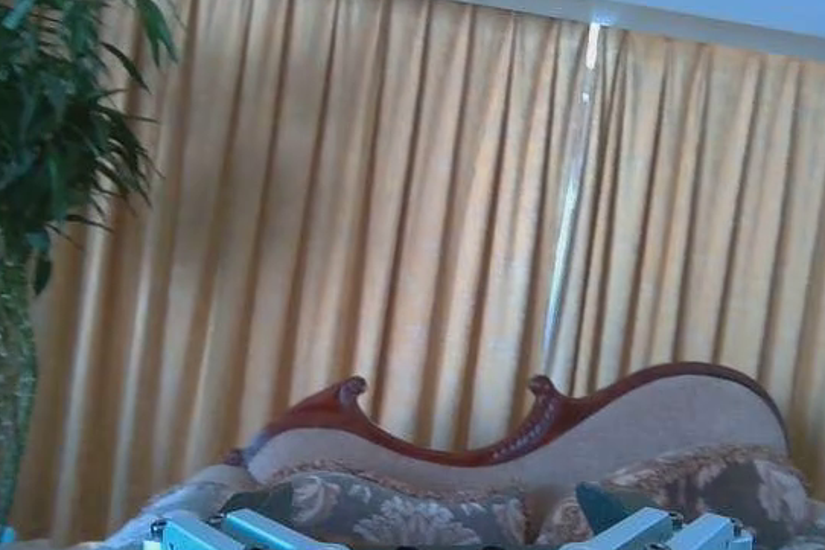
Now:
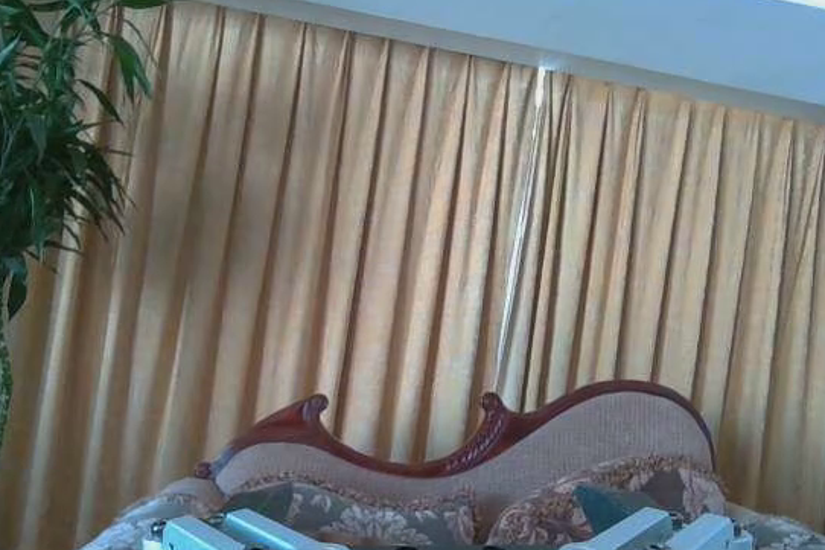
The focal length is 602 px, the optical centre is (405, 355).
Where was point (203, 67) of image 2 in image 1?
[233, 32]
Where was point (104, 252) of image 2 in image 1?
[132, 228]
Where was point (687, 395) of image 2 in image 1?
[755, 379]
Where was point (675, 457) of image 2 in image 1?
[749, 447]
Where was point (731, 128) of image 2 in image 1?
[806, 85]
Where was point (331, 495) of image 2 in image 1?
[370, 486]
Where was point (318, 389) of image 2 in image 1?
[356, 371]
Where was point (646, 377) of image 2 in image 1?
[707, 359]
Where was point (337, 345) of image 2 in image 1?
[374, 325]
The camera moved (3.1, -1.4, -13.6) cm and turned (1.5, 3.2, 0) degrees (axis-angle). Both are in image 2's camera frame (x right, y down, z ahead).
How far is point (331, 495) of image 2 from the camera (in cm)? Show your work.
Match in image 1: (370, 486)
Lens distortion: small
Without the rotation = (370, 486) rotated by (-1.5, -3.2, 0) degrees = (336, 503)
Shift in y = 503 - 495 = 8 px, too small to triangulate
Depth ≈ 166.5 cm
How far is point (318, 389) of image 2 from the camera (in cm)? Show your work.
Match in image 1: (356, 371)
Lens distortion: small
Without the rotation = (356, 371) rotated by (-1.5, -3.2, 0) degrees = (322, 387)
Shift in x = 322 - 318 = 4 px, too small to triangulate
Depth ≈ 243.2 cm
